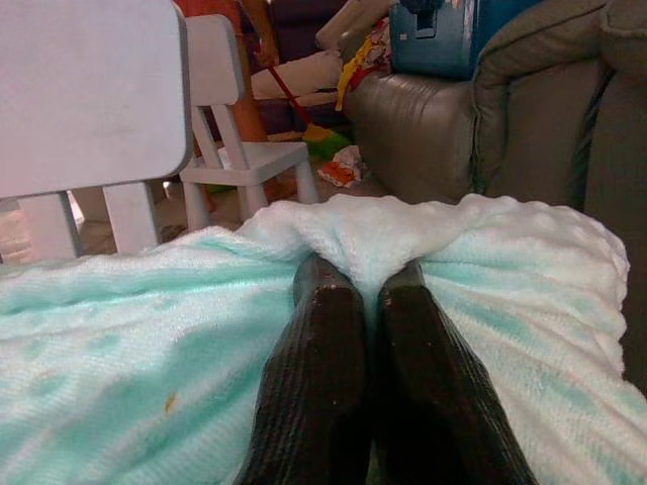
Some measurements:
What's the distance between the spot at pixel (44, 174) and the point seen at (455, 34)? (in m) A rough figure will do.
Measured in 3D, the distance from the spot at pixel (44, 174) to the point seen at (455, 34) is 0.78m.
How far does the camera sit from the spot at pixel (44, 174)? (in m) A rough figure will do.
The range from the camera to the spot at pixel (44, 174) is 0.43m.
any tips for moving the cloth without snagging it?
keep the grip closed, lift it clear of the chairs
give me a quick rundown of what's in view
A dark two-finger gripper is pinching a soft cloth in the foreground of what looks like a living room. Behind it are pale plastic chairs, a leather sofa and a blue case. Someone in the background is holding a long red handle near the floor.
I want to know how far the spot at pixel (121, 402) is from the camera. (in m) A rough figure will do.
Along the camera's viewing axis, the spot at pixel (121, 402) is 0.09m out.
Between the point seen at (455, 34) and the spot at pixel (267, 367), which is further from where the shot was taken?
Between the point seen at (455, 34) and the spot at pixel (267, 367), the one that lies farther from the camera is the point seen at (455, 34).
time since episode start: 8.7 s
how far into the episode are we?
We're 8.7 s into the episode.
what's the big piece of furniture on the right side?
a grey leather sofa
